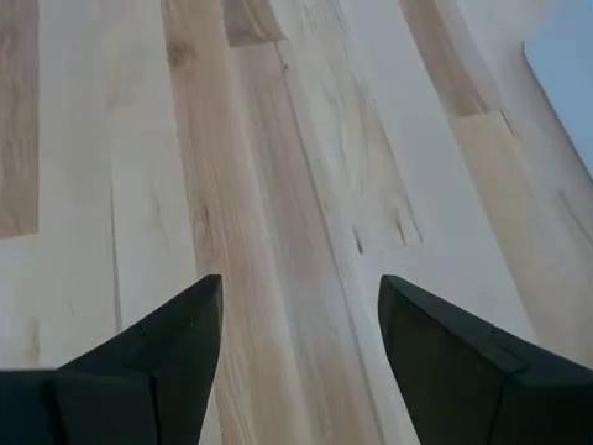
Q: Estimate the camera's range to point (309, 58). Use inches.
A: 11.2 inches.
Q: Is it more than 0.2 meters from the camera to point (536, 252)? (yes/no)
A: Yes.
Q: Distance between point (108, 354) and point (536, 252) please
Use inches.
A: 9.9 inches.
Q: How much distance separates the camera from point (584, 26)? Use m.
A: 0.248 meters.
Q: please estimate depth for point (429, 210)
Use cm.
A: 24.9 centimeters.
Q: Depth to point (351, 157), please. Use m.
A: 0.257 meters.
